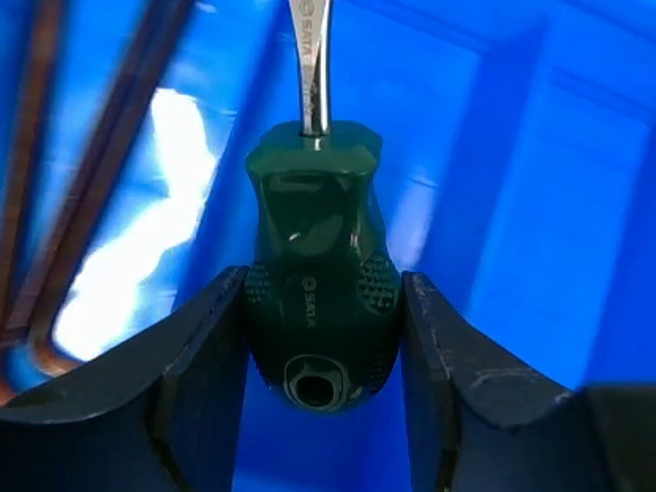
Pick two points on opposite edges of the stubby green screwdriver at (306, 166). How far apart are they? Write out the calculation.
True size ≈ 2.5 cm
Edges: (245, 166), (378, 166)
Size in the image = 378 − 245 = 133 px
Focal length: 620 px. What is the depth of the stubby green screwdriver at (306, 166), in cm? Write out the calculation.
Distance from the camera = focal length × true size ÷ size in the image = 620 × 2.5 ÷ 133 = 11.7 cm
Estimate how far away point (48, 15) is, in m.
0.206
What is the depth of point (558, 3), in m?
0.186
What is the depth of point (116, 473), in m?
0.068
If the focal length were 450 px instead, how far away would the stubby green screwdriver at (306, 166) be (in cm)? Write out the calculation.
Distance from the camera = focal length × true size ÷ size in the image = 450 × 2.5 ÷ 133 = 8.5 cm
